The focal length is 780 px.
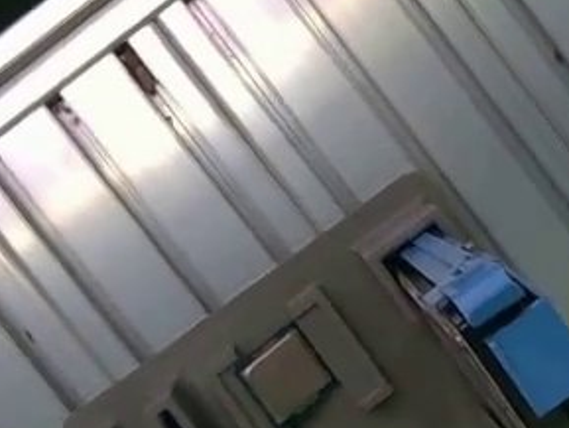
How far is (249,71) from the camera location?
1.197 ft

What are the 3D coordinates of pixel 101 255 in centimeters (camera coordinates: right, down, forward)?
(-8.5, 1.9, 37.0)

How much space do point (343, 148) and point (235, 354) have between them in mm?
106

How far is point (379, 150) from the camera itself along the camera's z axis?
367 millimetres

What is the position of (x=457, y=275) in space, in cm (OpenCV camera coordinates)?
(5.0, 1.8, 22.6)

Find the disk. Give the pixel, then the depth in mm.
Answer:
(493, 304), 204 mm

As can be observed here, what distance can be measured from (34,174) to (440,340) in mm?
203

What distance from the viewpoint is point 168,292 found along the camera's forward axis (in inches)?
14.60

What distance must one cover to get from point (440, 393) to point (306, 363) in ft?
0.21

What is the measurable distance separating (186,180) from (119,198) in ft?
0.11

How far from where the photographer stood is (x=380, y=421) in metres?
0.37

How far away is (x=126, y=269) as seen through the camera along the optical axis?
370 millimetres

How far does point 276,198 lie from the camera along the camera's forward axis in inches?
14.50

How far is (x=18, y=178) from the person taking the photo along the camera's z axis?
0.37 metres

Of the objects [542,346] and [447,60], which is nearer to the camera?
[542,346]

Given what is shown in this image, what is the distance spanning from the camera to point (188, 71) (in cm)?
36.5

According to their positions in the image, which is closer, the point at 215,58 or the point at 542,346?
the point at 542,346
